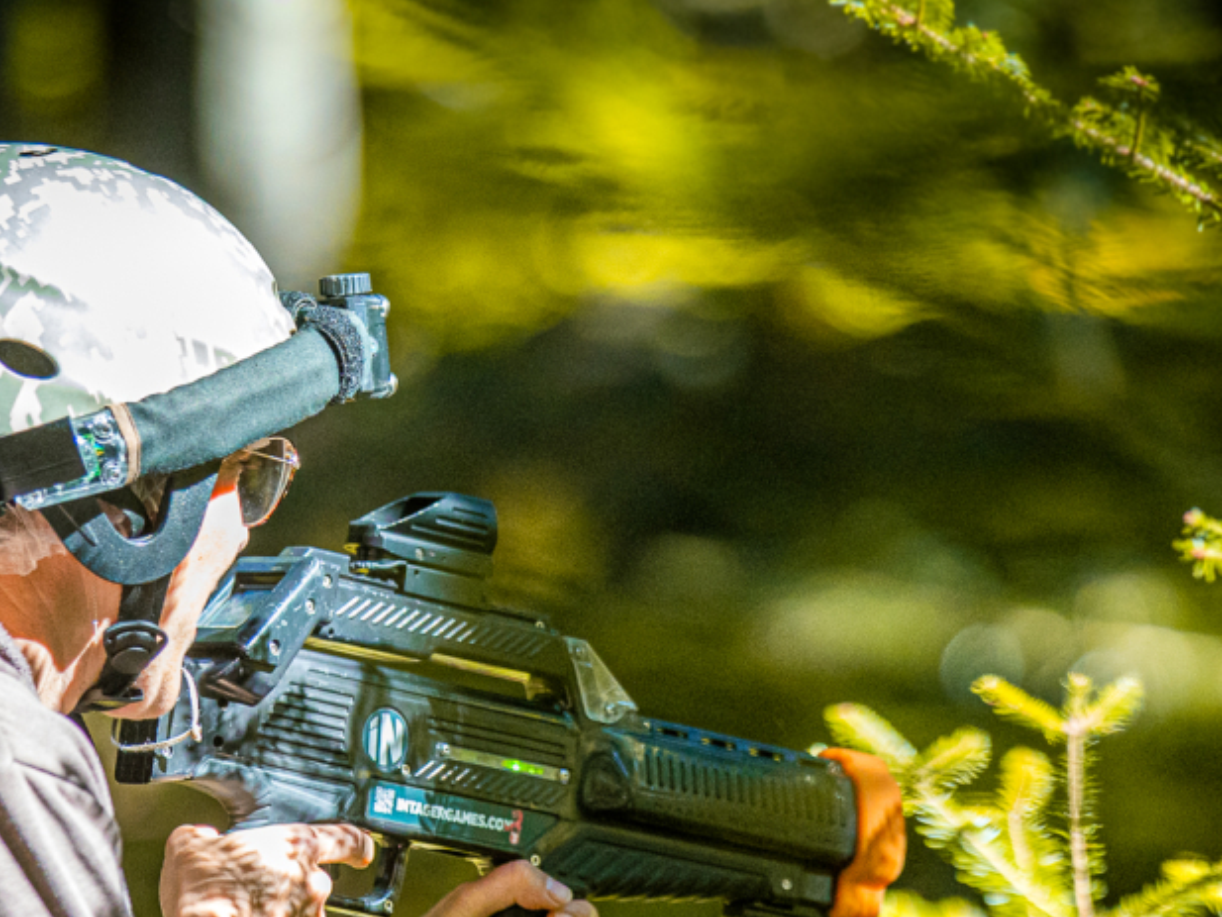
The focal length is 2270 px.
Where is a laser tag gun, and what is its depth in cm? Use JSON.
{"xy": [496, 749], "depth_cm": 145.9}
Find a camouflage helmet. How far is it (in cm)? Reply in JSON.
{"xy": [10, 302], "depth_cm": 124.3}
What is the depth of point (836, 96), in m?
1.701
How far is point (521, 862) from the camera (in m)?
1.466
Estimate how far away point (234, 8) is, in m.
1.940
